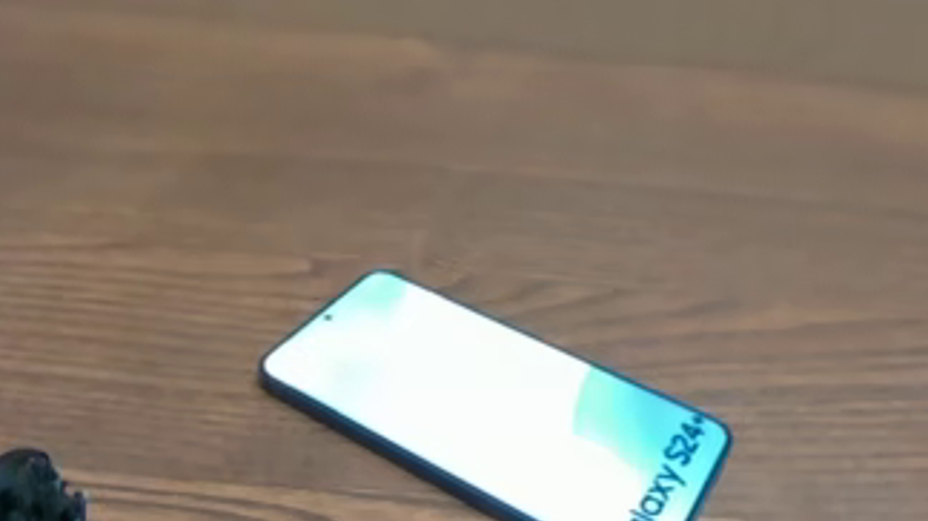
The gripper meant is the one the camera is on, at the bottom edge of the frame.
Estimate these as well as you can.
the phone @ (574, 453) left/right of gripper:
Right.
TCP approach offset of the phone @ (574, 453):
16 centimeters.
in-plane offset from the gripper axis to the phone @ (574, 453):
2 centimeters right / 15 centimeters down.
